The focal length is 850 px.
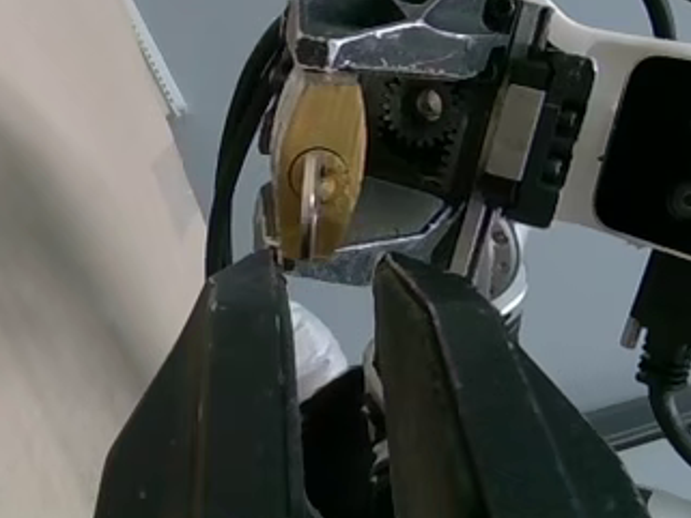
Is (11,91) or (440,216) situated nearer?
(440,216)

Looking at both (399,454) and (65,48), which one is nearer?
(399,454)

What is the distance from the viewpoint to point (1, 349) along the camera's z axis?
24.0cm

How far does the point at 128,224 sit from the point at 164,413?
0.36 metres

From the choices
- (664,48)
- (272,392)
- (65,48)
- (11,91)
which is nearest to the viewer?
(272,392)

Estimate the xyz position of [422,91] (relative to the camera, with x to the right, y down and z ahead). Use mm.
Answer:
(17, -38, 192)

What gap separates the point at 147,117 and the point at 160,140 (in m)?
0.02

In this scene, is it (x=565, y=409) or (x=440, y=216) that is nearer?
(x=565, y=409)

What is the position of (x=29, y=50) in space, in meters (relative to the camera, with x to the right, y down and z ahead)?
(-0.135, -0.090, 0.348)

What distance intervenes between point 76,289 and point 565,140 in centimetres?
19.7

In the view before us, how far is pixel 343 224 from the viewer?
0.405ft

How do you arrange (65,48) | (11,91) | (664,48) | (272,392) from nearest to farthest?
1. (272,392)
2. (664,48)
3. (11,91)
4. (65,48)

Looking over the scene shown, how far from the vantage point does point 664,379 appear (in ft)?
0.68

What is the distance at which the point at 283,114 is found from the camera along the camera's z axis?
12.7 centimetres

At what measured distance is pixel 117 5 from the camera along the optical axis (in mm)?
576

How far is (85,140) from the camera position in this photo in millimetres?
392

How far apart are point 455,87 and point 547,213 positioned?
0.04m

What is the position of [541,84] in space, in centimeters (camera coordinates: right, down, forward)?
(4.3, -3.9, 19.1)

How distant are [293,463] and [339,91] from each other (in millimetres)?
70

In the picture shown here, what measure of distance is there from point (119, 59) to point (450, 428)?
0.50 meters

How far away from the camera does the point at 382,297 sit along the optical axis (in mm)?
96

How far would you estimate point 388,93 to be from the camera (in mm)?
193

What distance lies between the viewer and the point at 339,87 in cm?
12.3
